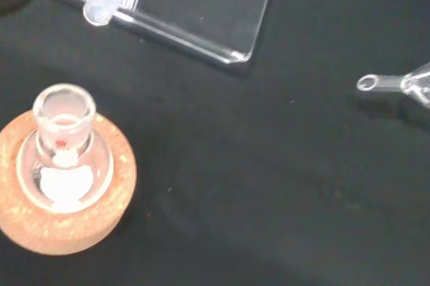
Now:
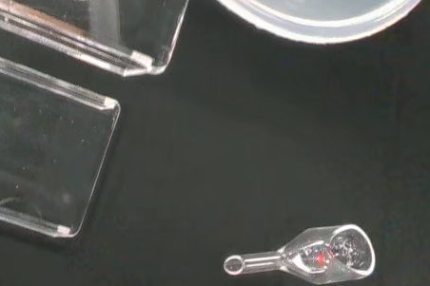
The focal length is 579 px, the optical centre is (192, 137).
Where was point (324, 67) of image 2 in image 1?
out of view
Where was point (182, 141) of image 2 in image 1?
[315, 0]
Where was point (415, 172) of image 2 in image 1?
out of view
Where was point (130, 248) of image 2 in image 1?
[283, 72]
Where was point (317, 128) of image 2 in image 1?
[424, 2]
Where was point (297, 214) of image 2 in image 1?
[413, 63]
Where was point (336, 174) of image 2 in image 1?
out of view
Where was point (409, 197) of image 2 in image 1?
out of view
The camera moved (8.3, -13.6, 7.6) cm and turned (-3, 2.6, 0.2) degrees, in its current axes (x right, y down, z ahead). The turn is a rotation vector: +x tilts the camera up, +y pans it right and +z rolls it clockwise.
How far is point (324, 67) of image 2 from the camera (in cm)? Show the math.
Match in image 1: out of view, so can't triangulate
Depth ≈ 45.0 cm
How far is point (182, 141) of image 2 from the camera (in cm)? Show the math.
Match in image 1: (315, 0)
Lens distortion: small
With the camera's turn undone = (315, 0) rotated by (3, -2.6, -0.2) degrees = (289, -32)
Shift in y = -32 - 141 = -173 px
Pixels from centre = -32 - 137 = -169 px
Depth = (focal length · move down - pixels from centre · move ahead) / shift = (579 · (-13.6) - (-169) · 7.6) / (-173) = (-7874.4 - (-1284.4)) / (-173) = -6590 / (-173) = 38.1 cm
